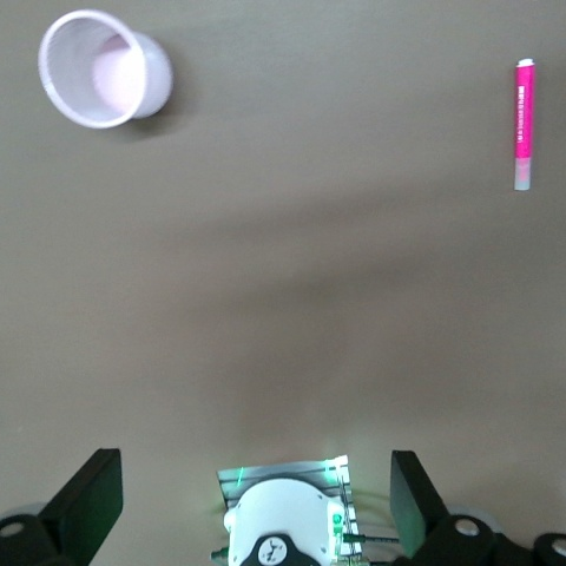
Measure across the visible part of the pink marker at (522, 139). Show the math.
Physical span ~ 13.3 cm
Edge pixels: (521, 190), (526, 59)
Apparent span = sqrt((526 - 521)**2 + (190 - 59)**2) = 131 px
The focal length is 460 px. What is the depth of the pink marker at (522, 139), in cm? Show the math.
Depth = focal length * physical span / apparent span = 460 * 13.3 / 131 = 46.7 cm
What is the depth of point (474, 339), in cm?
58.7
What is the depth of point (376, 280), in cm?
55.7
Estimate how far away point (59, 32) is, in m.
0.376
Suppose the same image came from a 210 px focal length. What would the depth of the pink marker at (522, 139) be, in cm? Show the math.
Depth = focal length * physical span / apparent span = 210 * 13.3 / 131 = 21.3 cm
